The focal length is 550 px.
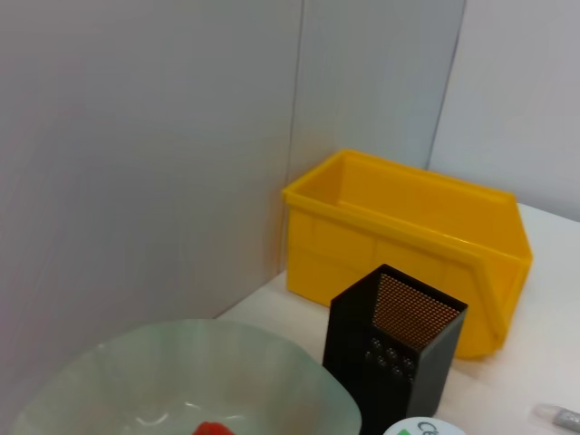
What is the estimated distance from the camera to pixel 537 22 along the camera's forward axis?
0.741 meters

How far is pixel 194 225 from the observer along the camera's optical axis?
0.448m

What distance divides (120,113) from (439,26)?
52.1 centimetres

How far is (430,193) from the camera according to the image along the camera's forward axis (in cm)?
57.2

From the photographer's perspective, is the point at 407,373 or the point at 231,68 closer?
the point at 407,373

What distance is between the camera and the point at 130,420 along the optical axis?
402mm

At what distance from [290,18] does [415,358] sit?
0.938 ft

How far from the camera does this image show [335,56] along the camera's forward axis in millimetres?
538

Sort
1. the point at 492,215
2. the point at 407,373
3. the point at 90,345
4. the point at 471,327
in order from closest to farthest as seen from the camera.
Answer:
the point at 407,373 → the point at 90,345 → the point at 471,327 → the point at 492,215

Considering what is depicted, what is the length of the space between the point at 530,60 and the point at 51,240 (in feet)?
2.225

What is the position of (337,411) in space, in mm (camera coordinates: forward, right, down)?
(380, 37, 132)

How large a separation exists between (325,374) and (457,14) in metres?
0.578

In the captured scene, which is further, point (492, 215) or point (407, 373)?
point (492, 215)

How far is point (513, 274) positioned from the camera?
54.2 cm

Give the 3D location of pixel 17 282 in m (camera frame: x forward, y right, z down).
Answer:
(0.332, -0.158, 0.037)

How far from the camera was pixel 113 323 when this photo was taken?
1.352 feet

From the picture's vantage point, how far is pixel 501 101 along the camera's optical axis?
0.800 metres
